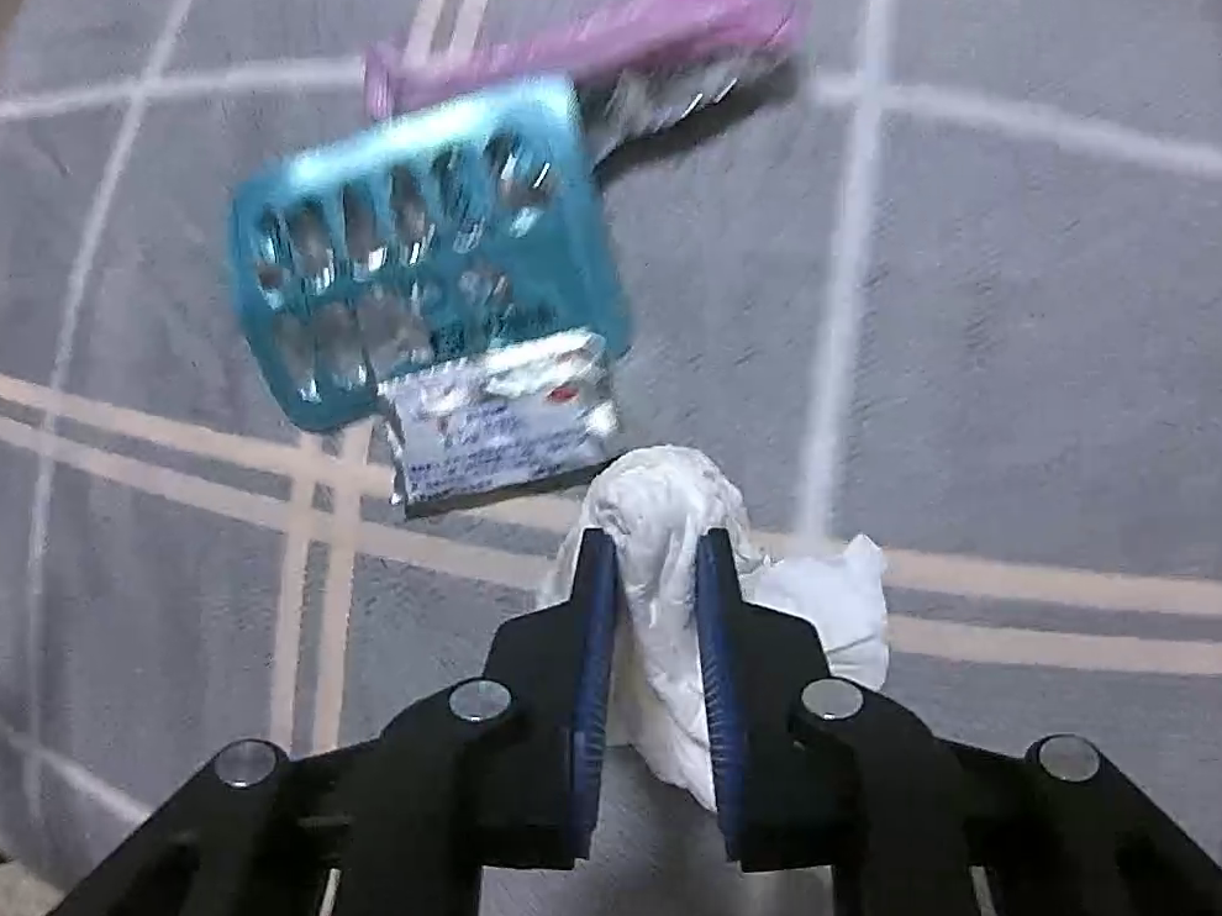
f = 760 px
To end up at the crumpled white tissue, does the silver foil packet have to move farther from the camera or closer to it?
Closer
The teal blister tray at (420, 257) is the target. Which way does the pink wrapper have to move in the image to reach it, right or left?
Left
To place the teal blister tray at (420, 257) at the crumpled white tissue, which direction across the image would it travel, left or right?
Right
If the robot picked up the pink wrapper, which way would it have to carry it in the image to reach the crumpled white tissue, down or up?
Down
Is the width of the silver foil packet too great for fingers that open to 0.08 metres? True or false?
False
